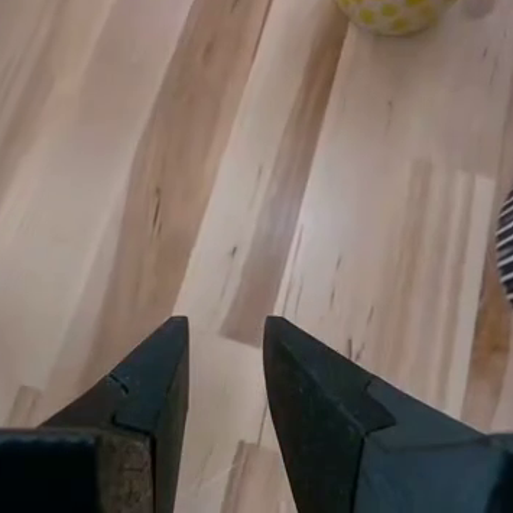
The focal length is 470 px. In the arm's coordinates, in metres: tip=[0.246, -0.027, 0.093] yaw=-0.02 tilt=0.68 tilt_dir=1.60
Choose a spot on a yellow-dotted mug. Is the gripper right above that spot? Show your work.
Yellow-dotted mug: at (390, 13)
Where the gripper would land: (223, 377)
Offset right in the image ≈ 0.088 m
Offset up in the image ≈ 0.174 m
Image right, in the arm's axes = (cos(yaw), sin(yaw)) = (cos(-0.02), sin(-0.02)) = (1.000, -0.020)
Image up, in the arm's axes = (-sin(yaw), cos(yaw)) = (0.020, 1.000)
Move = offset right × image right + offset up × image up = 0.088 × (1.000, -0.020) + 0.174 × (0.020, 1.000) = (0.091, 0.172) m
New position = tip + move = (0.246, -0.027) + (0.091, 0.172) = (0.337, 0.145) m
Length of the move = √(0.091² + 0.172²) = 0.195 m
Lined up (within 0.02 m)? 0.195 ≥ 0.02, so no
